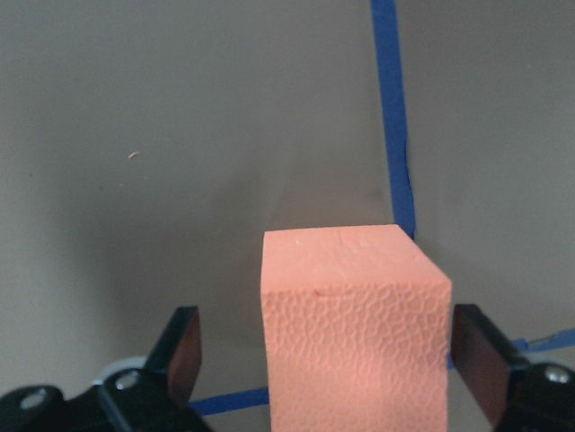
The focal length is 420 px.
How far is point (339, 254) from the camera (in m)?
0.154
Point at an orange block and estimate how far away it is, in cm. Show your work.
Position in the image: (356, 301)
Edges: (264, 328), (447, 328)
Span in pixels = 447 - 264 = 183 px
Physical span ≈ 5.8 cm
Depth = focal length · physical span / span in pixels = 420 · 5.8 / 183 = 13.3 cm
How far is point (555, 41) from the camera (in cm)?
17.4
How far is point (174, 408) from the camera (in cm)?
8.3
